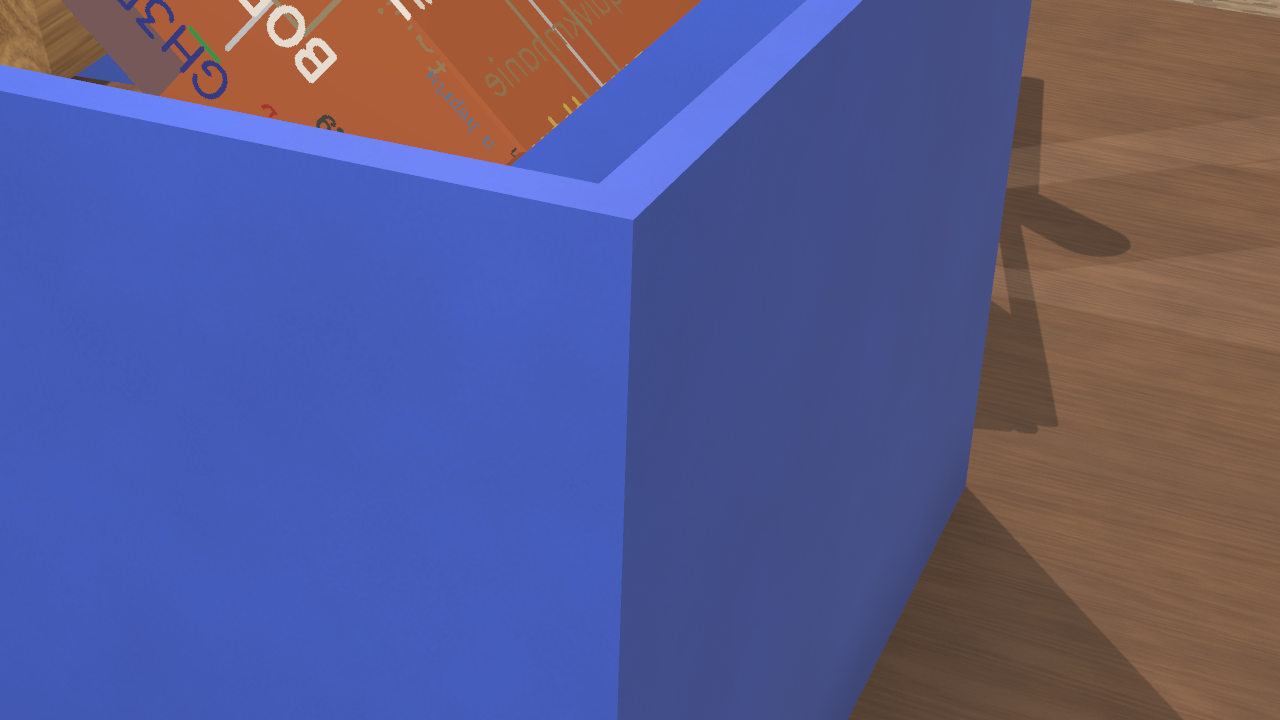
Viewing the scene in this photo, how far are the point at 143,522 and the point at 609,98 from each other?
0.29 metres

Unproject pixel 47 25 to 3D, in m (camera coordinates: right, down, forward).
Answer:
(-0.179, -0.101, 0.567)

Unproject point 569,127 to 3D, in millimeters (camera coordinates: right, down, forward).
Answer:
(-23, -76, 611)

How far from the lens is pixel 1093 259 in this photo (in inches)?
30.73

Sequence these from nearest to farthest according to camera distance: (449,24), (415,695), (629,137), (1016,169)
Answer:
(415,695) → (449,24) → (629,137) → (1016,169)

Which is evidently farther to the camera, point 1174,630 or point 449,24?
point 1174,630

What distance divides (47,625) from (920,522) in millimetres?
276

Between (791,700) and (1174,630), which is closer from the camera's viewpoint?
(791,700)

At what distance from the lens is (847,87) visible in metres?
0.37

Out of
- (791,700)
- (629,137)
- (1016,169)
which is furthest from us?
(1016,169)

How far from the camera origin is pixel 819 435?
41.2cm

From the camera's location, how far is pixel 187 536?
34.0 centimetres

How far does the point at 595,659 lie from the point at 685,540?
31 mm

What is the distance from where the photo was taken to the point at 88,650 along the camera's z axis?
1.199ft

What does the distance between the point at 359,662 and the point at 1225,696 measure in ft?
0.96

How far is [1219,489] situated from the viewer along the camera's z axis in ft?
2.06

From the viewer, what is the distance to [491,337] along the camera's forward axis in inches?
11.54

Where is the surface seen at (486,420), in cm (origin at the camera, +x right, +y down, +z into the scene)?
(-2.5, 1.0, 30.1)

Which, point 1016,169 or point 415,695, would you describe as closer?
point 415,695

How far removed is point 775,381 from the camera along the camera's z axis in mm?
368

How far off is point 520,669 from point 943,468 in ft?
0.91

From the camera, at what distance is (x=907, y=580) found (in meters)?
0.56

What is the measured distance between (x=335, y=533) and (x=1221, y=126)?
0.70 metres
